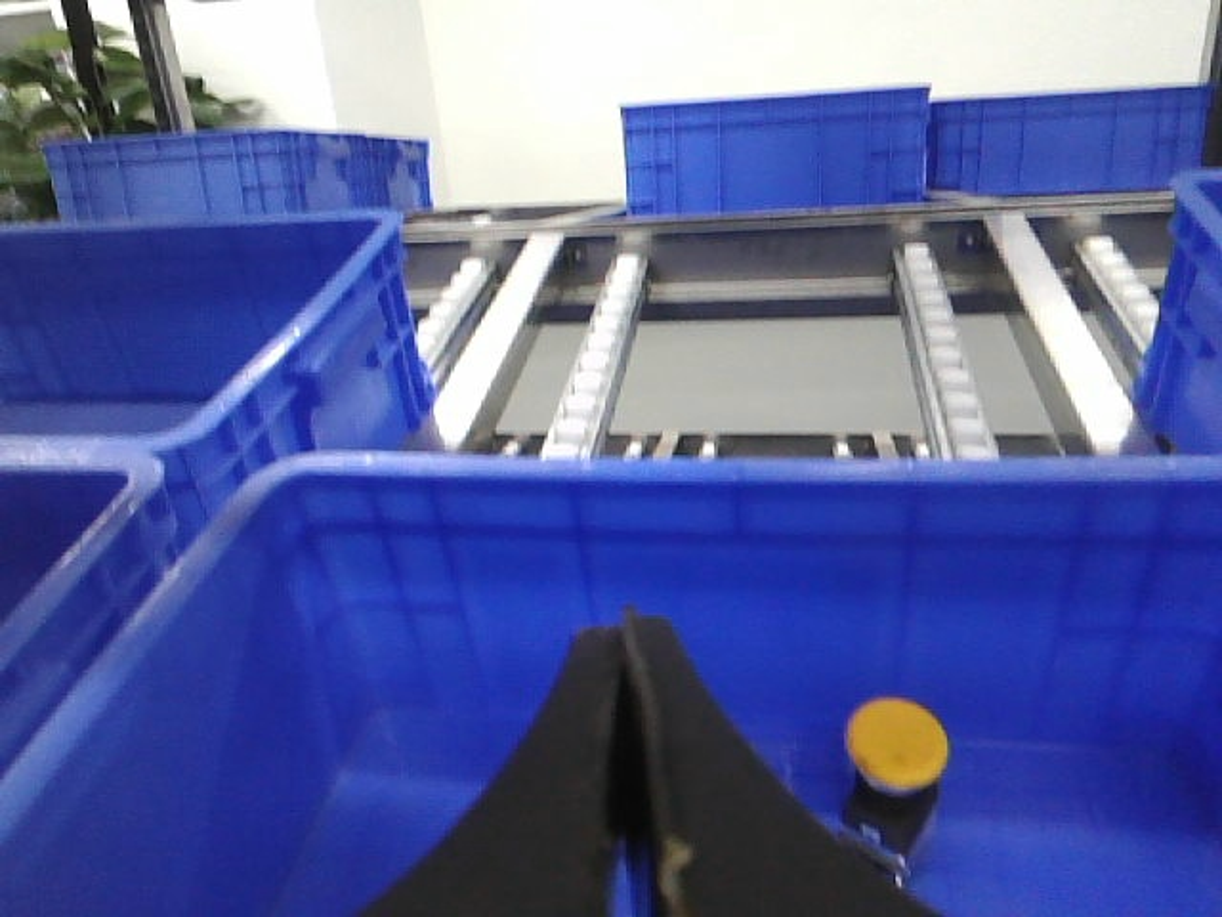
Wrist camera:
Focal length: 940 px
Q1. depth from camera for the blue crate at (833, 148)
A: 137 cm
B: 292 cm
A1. A

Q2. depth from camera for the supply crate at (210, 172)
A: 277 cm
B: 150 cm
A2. B

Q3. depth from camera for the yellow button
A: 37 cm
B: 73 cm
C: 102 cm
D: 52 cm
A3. A

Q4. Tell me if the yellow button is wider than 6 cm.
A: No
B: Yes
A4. A

